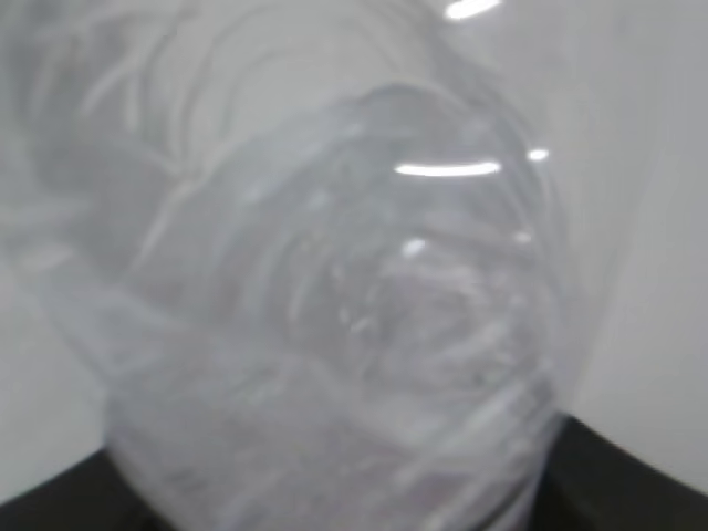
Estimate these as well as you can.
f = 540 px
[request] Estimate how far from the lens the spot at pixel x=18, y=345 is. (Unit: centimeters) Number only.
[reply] 26.2
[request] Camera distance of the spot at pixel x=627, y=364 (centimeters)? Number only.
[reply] 31.6
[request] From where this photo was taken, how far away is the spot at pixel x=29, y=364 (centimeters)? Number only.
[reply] 26.2
